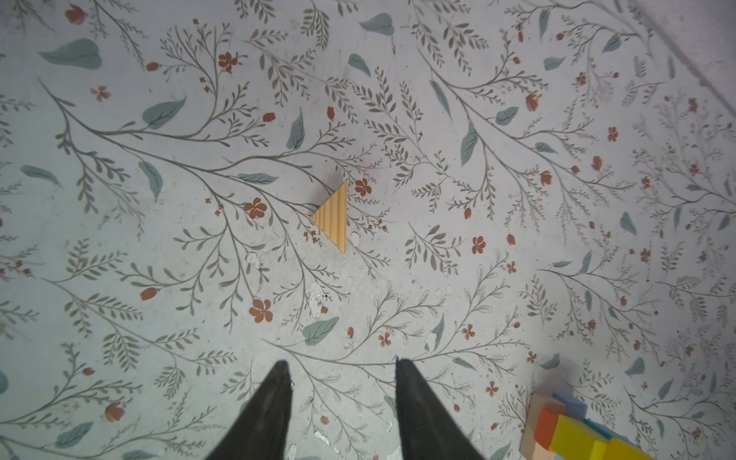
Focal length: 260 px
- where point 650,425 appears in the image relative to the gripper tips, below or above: below
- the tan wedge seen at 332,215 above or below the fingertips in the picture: above
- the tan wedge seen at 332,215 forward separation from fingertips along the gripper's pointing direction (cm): 12.5
